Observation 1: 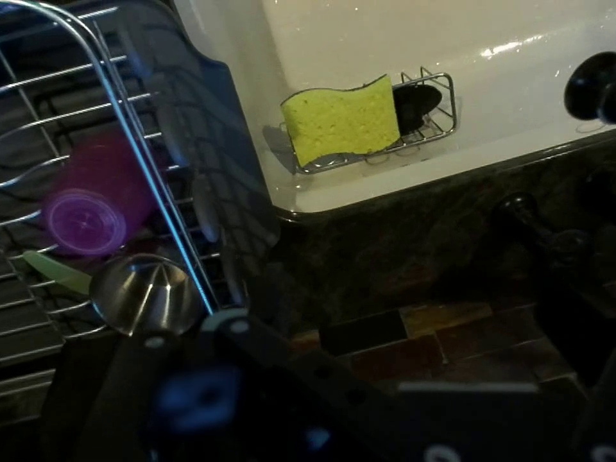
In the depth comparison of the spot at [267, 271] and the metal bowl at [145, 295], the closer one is the metal bowl at [145, 295].
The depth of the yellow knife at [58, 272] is 0.40 m.
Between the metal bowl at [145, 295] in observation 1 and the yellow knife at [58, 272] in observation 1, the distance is 0.07 m.
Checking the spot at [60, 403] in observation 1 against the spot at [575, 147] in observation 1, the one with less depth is the spot at [60, 403] in observation 1.
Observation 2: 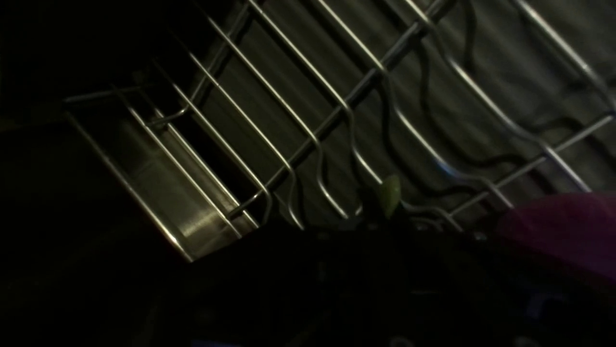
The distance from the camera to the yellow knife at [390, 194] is 0.16 m.
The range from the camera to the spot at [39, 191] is 0.21 m.
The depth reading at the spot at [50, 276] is 0.18 m.
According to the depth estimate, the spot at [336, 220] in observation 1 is 0.49 m from the camera.
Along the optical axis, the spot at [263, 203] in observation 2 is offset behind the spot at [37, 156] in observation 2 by 0.06 m.
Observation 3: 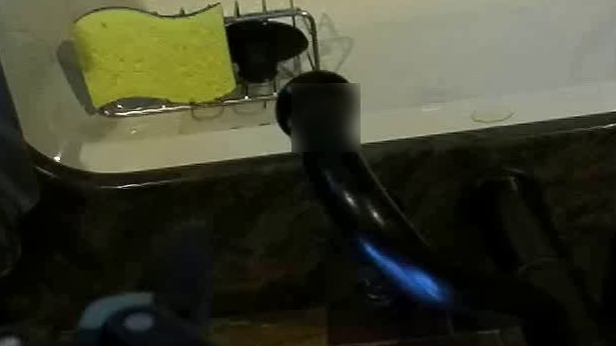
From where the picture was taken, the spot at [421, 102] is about 0.61 m away.
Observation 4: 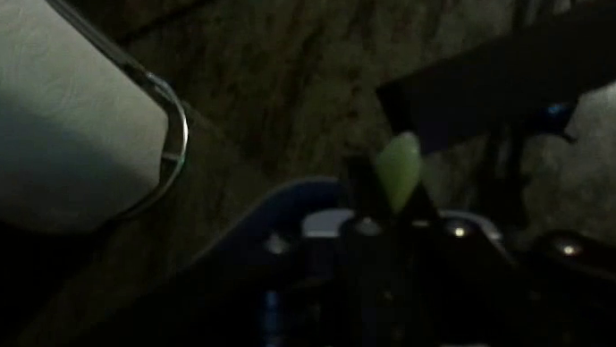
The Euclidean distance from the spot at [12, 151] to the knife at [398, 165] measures 0.28 m.
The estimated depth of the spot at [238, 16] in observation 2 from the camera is 0.23 m.
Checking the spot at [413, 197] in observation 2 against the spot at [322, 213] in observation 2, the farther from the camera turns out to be the spot at [322, 213] in observation 2.
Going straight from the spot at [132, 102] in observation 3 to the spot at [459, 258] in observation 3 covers 0.30 m.
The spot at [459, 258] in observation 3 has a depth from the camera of 0.61 m.
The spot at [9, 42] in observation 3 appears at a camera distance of 0.50 m.
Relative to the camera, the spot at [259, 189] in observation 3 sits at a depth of 0.57 m.
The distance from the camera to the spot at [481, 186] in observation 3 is 0.57 m.
